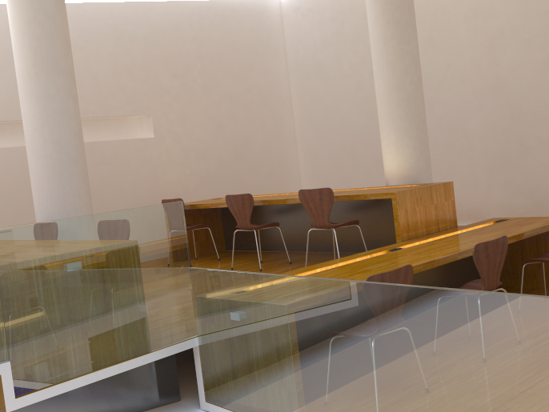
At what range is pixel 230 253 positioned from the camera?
310 inches

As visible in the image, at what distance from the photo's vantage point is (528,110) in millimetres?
7094

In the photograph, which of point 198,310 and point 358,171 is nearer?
point 198,310

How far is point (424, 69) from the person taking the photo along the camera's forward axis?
7970 mm

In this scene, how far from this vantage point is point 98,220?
3623mm

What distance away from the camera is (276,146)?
9427 millimetres

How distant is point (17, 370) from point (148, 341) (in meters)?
0.72

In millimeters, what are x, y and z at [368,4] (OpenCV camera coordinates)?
(838, -1797, 6272)

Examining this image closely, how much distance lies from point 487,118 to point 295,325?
4918 millimetres

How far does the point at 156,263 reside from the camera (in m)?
3.86

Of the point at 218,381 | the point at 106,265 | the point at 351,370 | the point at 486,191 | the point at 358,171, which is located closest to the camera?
the point at 351,370

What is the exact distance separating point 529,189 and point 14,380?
218 inches

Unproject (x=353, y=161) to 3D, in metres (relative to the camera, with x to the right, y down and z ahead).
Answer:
(1.00, -0.57, 8.95)

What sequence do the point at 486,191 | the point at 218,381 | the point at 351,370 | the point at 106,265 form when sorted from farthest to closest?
1. the point at 486,191
2. the point at 218,381
3. the point at 106,265
4. the point at 351,370

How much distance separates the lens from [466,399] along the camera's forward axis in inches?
100

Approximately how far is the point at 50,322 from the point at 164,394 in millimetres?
1016

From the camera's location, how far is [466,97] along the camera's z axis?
25.0 ft

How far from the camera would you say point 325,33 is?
9.02 m

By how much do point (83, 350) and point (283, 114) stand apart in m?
6.39

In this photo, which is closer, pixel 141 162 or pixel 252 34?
pixel 141 162

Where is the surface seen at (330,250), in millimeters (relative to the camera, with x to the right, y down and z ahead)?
(552, 429, 6906)

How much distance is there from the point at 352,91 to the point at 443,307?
650 cm
